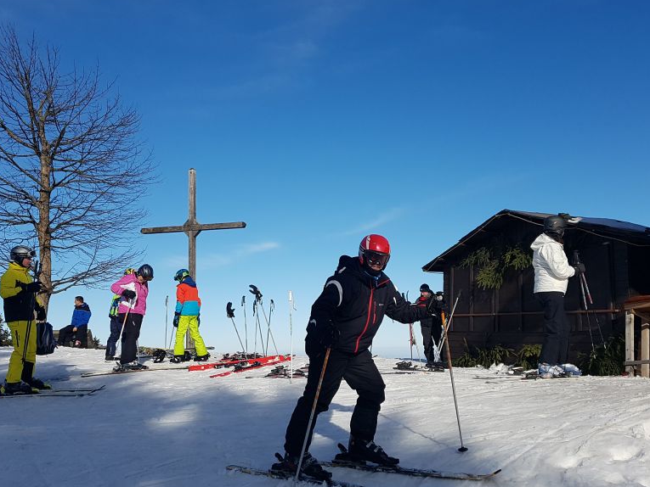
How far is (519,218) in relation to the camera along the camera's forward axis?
51.0 ft

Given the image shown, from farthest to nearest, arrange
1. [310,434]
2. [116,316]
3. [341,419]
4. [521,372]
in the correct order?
[116,316], [521,372], [341,419], [310,434]

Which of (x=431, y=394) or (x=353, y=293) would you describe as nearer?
(x=353, y=293)

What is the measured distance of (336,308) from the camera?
5.01 meters

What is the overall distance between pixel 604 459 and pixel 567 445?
398 millimetres

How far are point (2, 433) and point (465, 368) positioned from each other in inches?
417

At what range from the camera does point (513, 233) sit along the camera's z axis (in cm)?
1617

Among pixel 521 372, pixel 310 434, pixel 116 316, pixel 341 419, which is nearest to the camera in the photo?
pixel 310 434

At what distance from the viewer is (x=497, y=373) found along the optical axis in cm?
1174

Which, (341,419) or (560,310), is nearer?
(341,419)

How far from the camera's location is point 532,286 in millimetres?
15155

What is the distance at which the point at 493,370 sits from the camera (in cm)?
1317

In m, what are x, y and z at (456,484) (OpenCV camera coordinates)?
(0.92, 1.68, 4.28)

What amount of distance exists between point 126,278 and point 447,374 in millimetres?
7566

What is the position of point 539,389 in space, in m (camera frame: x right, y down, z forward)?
(2.91, 1.97, 8.34)

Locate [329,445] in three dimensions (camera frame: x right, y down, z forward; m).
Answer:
(0.04, 1.99, 6.06)

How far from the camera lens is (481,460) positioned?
15.7 ft

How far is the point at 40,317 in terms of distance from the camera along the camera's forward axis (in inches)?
410

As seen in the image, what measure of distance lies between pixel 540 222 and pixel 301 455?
1187cm

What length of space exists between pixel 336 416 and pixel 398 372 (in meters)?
5.22

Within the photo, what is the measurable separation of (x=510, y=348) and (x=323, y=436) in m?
9.77

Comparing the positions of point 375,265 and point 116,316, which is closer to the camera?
point 375,265

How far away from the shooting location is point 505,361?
589 inches
